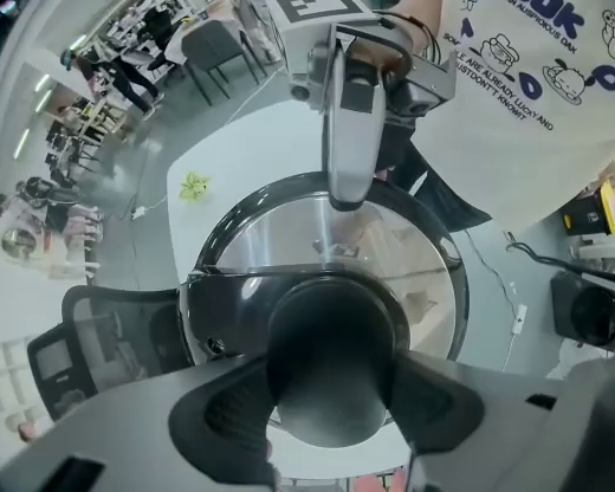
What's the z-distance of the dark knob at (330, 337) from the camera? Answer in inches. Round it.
3 inches.

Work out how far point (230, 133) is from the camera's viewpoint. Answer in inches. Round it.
20 inches.

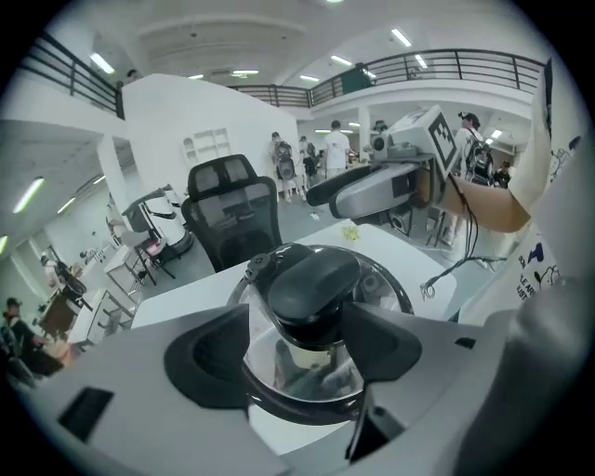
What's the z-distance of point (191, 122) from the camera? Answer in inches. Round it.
87 inches.

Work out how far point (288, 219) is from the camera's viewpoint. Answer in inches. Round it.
116 inches.

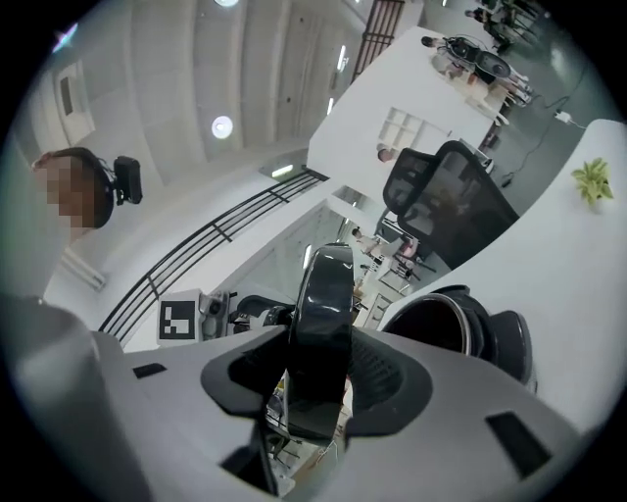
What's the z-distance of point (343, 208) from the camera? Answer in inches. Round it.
139 inches.

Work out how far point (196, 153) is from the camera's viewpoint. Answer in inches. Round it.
135 inches.

